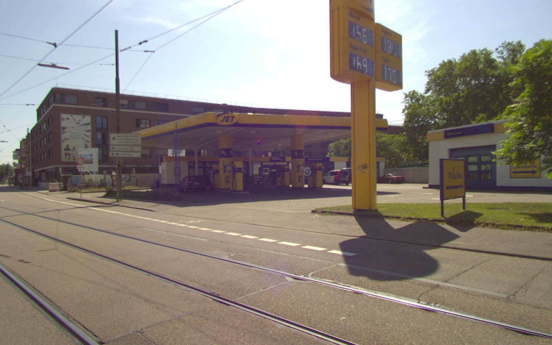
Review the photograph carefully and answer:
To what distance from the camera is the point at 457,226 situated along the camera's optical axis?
10.0m

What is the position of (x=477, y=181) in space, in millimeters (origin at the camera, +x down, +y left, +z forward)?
(626, -14188, 26831)

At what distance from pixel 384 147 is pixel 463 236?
4712 cm

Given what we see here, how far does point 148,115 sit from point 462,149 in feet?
194

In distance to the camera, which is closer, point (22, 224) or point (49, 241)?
point (49, 241)

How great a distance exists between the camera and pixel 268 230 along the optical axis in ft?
35.1

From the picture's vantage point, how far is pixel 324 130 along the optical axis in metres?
29.3

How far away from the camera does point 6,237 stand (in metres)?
9.37

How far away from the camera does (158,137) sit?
28950 mm

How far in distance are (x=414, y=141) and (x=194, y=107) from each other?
4377cm

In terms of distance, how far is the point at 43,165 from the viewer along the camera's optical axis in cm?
7242

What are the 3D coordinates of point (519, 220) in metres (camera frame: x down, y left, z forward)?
(1.20, -6.25, 9.82)

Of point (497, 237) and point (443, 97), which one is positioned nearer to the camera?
point (497, 237)

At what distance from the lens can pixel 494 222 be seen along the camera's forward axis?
9823 mm

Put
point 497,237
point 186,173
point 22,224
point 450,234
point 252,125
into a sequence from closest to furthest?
point 497,237, point 450,234, point 22,224, point 252,125, point 186,173

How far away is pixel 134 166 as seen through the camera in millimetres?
69128

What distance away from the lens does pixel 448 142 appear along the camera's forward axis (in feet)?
94.1

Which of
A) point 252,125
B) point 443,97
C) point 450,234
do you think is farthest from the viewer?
point 443,97

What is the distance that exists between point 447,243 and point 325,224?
4.06 meters

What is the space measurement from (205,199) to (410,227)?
17052mm

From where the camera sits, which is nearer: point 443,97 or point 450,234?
point 450,234

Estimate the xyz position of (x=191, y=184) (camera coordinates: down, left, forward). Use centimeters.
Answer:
(103, 728, 3065)

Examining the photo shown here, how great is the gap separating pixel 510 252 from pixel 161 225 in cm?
966
